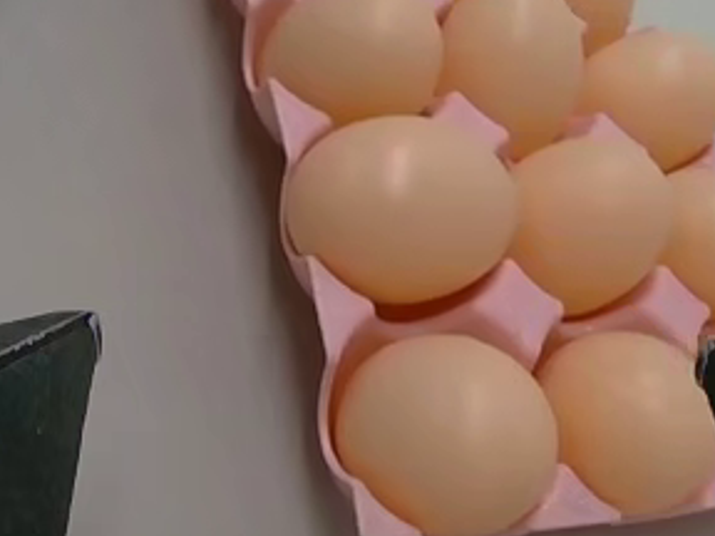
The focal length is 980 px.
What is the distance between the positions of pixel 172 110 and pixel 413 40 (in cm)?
6.7

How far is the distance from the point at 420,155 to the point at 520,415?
0.182ft

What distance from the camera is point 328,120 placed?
0.21 m

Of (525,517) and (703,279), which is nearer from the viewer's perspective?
(525,517)

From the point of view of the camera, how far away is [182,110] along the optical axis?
0.827 ft

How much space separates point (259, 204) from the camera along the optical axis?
0.803 feet

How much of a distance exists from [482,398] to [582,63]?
0.11m

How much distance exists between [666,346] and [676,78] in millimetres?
89

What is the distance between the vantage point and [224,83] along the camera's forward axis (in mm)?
265

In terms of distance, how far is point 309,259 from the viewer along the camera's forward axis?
0.638 feet

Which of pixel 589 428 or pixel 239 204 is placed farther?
pixel 239 204

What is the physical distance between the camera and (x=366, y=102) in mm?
216

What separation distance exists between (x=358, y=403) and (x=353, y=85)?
7.2 cm

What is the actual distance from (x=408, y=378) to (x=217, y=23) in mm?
139

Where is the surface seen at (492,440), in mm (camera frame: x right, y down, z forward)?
(24, 31, 177)

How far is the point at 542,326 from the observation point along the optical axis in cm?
21.0

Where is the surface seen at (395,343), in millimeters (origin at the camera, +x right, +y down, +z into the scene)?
(8, 15, 191)

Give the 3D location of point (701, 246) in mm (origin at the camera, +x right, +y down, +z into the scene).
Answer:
(83, -5, 237)

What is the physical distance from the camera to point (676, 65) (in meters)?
0.27

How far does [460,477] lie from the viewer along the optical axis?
175 mm

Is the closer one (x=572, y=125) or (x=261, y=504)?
(x=261, y=504)
